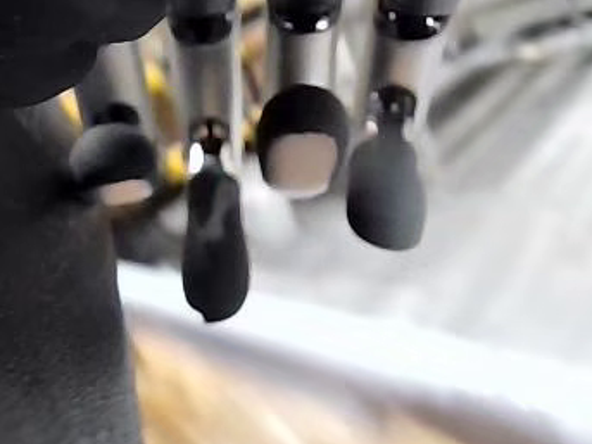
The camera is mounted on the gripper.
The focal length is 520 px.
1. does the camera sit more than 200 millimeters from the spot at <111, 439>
No
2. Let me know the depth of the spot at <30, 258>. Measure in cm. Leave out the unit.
7.7
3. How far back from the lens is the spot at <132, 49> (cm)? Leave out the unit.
11.7
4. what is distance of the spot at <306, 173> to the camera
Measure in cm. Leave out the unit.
12.3
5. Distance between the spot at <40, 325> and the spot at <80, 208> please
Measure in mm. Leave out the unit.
31
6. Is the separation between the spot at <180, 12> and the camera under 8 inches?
Yes
